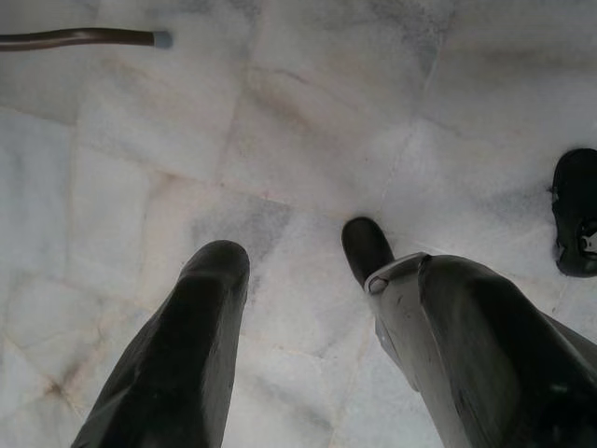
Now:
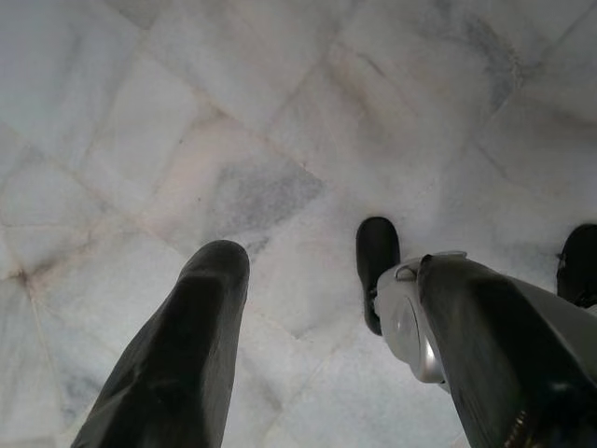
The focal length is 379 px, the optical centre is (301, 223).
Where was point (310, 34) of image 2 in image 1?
[222, 71]
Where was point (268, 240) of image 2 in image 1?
[259, 278]
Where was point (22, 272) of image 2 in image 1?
[54, 384]
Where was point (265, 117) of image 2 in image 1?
[212, 164]
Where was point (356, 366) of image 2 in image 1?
[386, 365]
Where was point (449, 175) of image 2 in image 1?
[407, 155]
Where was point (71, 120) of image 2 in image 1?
[41, 233]
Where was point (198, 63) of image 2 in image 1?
[132, 138]
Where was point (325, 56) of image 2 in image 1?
[245, 86]
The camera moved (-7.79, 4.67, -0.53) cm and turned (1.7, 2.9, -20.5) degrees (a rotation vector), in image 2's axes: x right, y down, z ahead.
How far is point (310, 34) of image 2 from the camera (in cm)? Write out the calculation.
Match in image 1: (222, 71)
Lens distortion: small
Corrected for the turn = (222, 71) rotated by (-1.7, -2.9, 20.5) degrees = (260, 61)
Shift in x = 260 - 310 = -50 px
Pixels from centre = 260 - 301 = -41 px
Depth = (focal length * move right - pixels from centre * move ahead) / shift = (379 * (-7.79) - (-41) * (-0.53)) / (-50) = (-2952.41 - 21.73) / (-50) = -2974.14 / (-50) = 59.5 cm
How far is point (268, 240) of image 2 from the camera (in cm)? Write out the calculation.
Match in image 1: (259, 278)
Lens distortion: small
Corrected for the turn = (259, 278) rotated by (-1.7, -2.9, 20.5) degrees = (221, 268)
Shift in x = 221 - 268 = -47 px
Pixels from centre = 221 - 301 = -80 px
Depth = (focal length * move right - pixels from centre * move ahead) / shift = (379 * (-7.79) - (-80) * (-0.53)) / (-47) = (-2952.41 - 42.4) / (-47) = -2994.81 / (-47) = 63.7 cm
